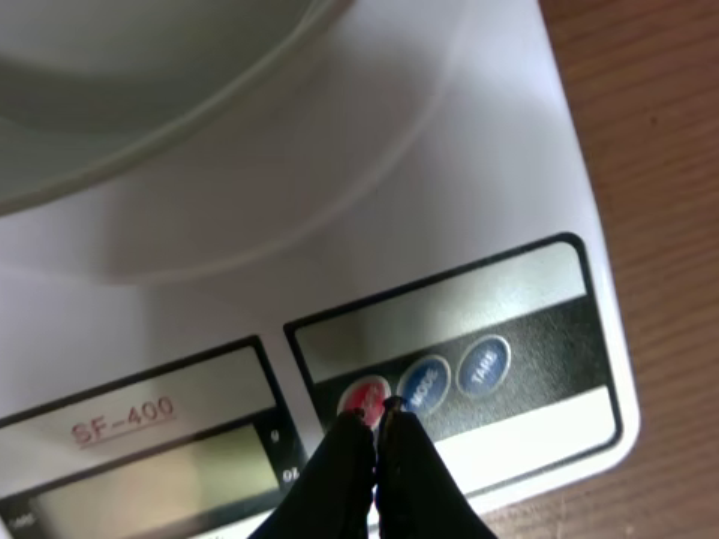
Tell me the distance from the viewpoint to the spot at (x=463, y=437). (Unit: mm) Depth: 113 mm.
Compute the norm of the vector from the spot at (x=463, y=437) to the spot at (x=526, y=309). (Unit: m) Best guess: 0.034 m.
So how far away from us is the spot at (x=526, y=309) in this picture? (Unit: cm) The camera is 10.7 cm from the spot at (x=526, y=309).
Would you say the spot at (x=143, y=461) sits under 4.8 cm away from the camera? Nope.
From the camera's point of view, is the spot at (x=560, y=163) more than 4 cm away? Yep.
